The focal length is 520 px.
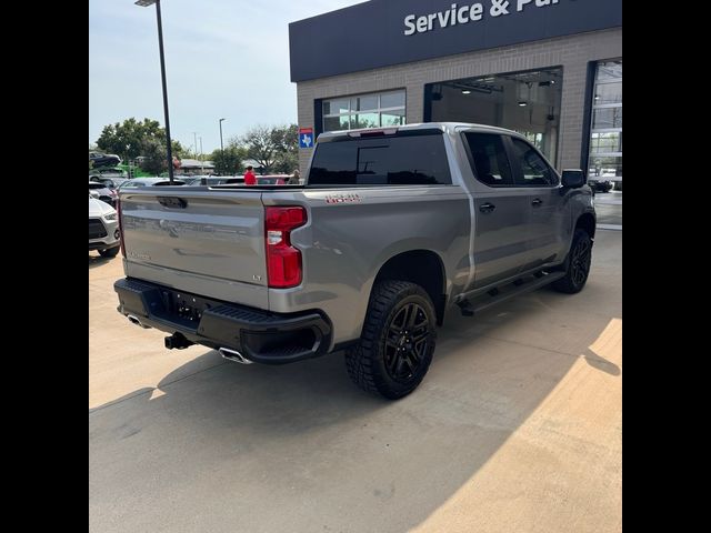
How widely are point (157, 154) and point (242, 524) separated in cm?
6213

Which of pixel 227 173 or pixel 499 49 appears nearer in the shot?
pixel 499 49

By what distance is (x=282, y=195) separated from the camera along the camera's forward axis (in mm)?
2707

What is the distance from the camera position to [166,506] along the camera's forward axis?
2.49 m

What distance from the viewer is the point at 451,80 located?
14148mm

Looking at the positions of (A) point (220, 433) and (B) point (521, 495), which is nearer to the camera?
(B) point (521, 495)

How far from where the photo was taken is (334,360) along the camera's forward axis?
4379 mm

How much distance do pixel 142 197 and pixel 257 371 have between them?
160cm

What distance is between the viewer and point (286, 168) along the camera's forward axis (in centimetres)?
5953

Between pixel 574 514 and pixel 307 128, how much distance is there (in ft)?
56.2

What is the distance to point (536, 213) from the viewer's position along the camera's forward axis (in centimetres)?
498

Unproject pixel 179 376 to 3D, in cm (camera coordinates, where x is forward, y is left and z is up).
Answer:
(405, 138, -87)

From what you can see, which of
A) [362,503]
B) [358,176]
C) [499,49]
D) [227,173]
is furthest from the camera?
[227,173]

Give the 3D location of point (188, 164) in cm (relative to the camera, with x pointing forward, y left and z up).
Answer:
(7212, 2336, 1420)

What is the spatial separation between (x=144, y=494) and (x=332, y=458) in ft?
3.21

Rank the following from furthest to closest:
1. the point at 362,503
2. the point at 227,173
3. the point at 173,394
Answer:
the point at 227,173 > the point at 173,394 > the point at 362,503

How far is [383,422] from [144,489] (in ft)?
4.62

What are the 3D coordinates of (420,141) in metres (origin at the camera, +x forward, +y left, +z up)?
(4.23, -0.53, 1.03)

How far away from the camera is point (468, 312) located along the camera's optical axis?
4.18m

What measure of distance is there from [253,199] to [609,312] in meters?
4.43

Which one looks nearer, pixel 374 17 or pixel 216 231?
pixel 216 231

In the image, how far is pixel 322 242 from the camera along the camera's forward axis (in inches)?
112

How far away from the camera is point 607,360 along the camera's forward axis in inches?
166
